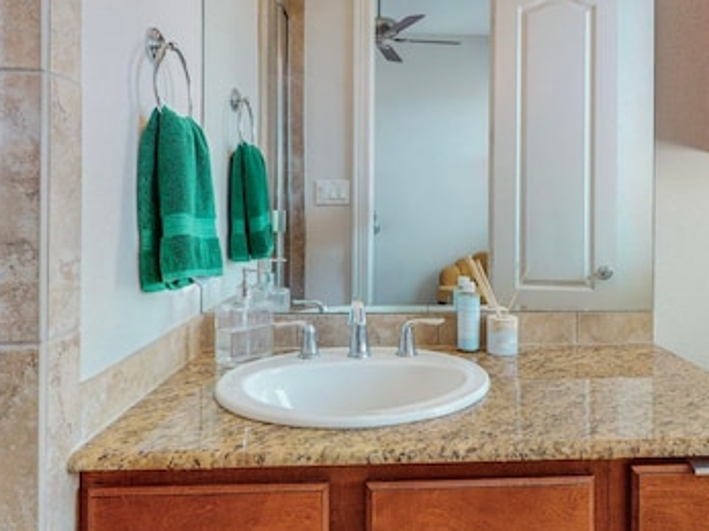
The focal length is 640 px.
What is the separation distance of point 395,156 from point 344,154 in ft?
0.41

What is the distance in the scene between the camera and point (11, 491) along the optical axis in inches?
37.0

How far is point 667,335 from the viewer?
1.54 m

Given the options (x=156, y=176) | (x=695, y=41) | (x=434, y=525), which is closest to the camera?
(x=434, y=525)

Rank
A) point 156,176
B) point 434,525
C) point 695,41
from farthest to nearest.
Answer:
point 695,41 > point 156,176 > point 434,525

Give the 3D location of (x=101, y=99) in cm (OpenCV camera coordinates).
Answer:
(-40, -27, 104)

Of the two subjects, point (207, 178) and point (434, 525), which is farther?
point (207, 178)

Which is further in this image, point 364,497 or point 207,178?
point 207,178

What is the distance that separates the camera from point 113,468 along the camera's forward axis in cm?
97

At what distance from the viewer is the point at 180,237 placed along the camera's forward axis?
1.15 meters

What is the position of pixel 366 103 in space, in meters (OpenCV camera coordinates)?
(0.03, -0.40, 1.52)

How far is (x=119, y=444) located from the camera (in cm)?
101

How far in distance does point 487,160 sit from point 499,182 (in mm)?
63

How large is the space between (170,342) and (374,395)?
43cm

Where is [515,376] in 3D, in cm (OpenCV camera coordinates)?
(34, 23, 131)

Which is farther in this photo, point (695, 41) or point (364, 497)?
point (695, 41)

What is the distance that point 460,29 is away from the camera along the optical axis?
147 centimetres

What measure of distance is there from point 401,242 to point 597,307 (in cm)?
51

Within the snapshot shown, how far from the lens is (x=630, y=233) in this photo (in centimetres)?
150

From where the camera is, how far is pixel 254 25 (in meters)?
1.54

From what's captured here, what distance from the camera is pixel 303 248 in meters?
1.59

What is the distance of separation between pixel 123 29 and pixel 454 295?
0.89m

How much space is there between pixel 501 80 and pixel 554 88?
0.44 feet
